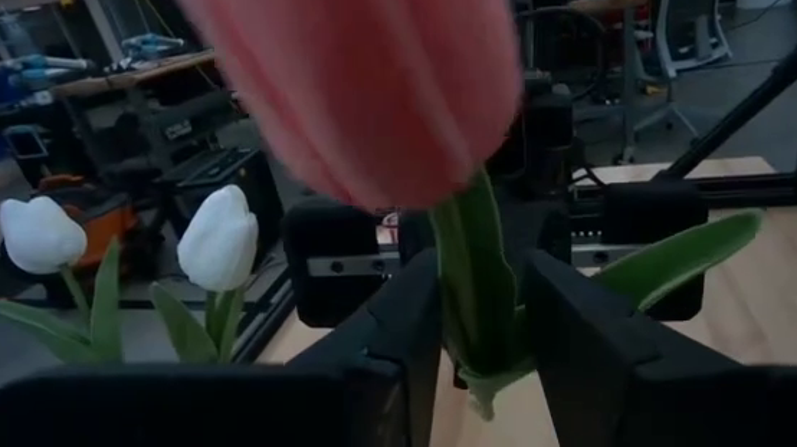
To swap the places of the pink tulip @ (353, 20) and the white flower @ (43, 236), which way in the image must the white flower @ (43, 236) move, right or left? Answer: right
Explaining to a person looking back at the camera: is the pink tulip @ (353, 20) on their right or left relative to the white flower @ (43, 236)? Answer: left
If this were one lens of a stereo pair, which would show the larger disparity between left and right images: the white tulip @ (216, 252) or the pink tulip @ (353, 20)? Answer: the pink tulip
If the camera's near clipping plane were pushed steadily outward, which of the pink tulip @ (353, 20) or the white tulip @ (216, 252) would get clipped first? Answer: the pink tulip
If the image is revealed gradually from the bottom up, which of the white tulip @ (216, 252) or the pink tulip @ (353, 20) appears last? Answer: the pink tulip
